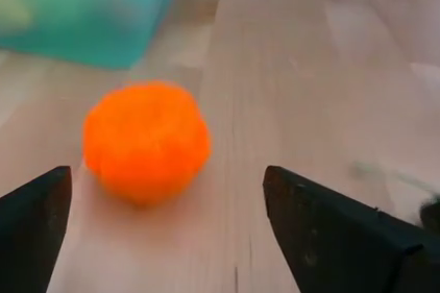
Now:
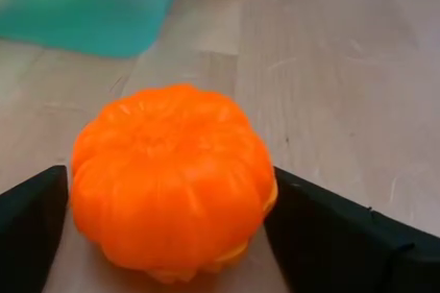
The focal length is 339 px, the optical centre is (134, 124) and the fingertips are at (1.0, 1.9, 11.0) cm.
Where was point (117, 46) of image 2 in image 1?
[113, 60]
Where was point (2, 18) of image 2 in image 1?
[26, 38]
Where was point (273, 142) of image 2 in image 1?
[223, 130]
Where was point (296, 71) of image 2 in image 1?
[246, 81]
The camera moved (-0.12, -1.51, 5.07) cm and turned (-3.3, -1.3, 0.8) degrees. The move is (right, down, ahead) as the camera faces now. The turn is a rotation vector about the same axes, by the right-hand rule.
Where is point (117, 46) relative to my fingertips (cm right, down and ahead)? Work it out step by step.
Same point in image 1: (113, 60)
Lens distortion: small
Without the rotation = (113, 60) rotated by (3.3, 1.3, -0.8) degrees = (119, 40)
Disparity in y = 40 - 46 = -6 px, too small to triangulate
Depth ≈ 15.6 cm
Right of the camera = (x - centre x) * depth / focal length = (117 - 134) * 15.6 / 339 = -0.8 cm
Down from the camera = (y - centre y) * depth / focal length = (46 - 124) * 15.6 / 339 = -3.6 cm
From the fingertips = (right, down, depth) - fingertips = (-0.8, -3.6, 15.6) - (1.0, 1.9, 11.0) = (-1.8, -5.5, 4.6) cm
Is that point where the fingertips would close? no
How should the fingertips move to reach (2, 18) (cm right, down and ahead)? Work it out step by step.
Same point in image 1: (26, 38)
Lens distortion: small
Without the rotation = (26, 38) rotated by (3.3, 1.3, -0.8) degrees = (31, 19)
Disparity in x = 31 - 2 = 29 px
Pixels from centre = 31 - 134 = -103 px
Depth = (focal length * move right - pixels from centre * move ahead) / disparity = (339 * (-0.12) - (-103) * 5.07) / 29 = (-40.68 - (-522.21)) / 29 = 481.53 / 29 = 16.6 cm
Right of the camera = (x - centre x) * depth / focal length = (2 - 134) * 16.6 / 339 = -6.5 cm
Down from the camera = (y - centre y) * depth / focal length = (18 - 124) * 16.6 / 339 = -5.2 cm
From the fingertips = (right, down, depth) - fingertips = (-6.5, -5.2, 16.6) - (1.0, 1.9, 11.0) = (-7.5, -7.1, 5.6) cm
Is that point where the fingertips would close? no
